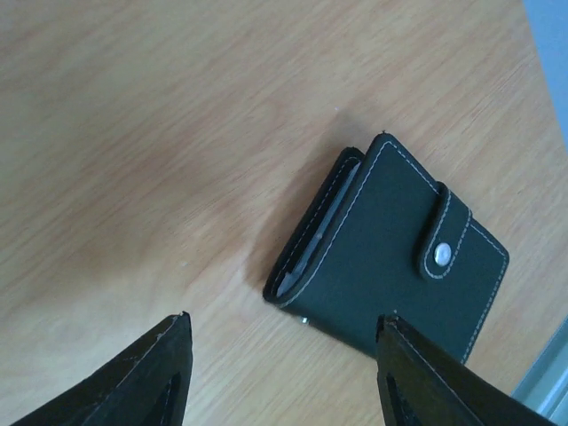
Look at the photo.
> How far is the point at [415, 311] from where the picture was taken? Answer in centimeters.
roughly 15.2 cm
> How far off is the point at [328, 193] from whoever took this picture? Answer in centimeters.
roughly 14.0 cm
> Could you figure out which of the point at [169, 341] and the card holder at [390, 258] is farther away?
the card holder at [390, 258]
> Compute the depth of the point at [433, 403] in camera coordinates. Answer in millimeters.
roughly 65 mm
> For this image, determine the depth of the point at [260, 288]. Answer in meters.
roughly 0.138 m
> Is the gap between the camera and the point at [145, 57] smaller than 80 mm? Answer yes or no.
no
